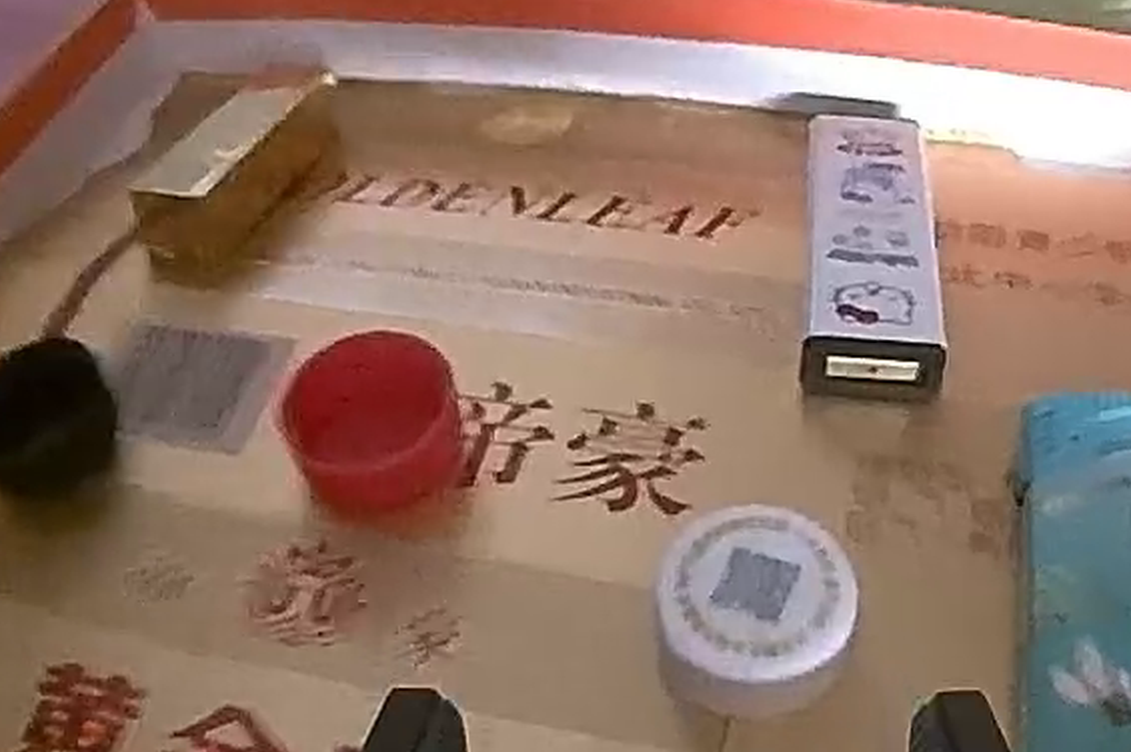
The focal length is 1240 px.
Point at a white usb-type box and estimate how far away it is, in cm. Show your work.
Location: (871, 275)
Edges: (808, 255), (937, 259)
Size in pixels = √((937 - 808)² + (259 - 255)²) = 129 px
Physical size ≈ 2.4 cm
Depth = focal length × physical size / size in pixels = 1240 × 2.4 / 129 = 23.1 cm
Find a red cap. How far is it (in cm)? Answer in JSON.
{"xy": [371, 419], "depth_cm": 20.0}
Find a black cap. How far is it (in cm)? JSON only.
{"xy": [41, 419], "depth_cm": 19.9}
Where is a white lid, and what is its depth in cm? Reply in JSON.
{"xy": [755, 609], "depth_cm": 17.2}
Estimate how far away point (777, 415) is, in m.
0.213
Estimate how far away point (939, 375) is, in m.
0.210
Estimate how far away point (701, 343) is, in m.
0.225
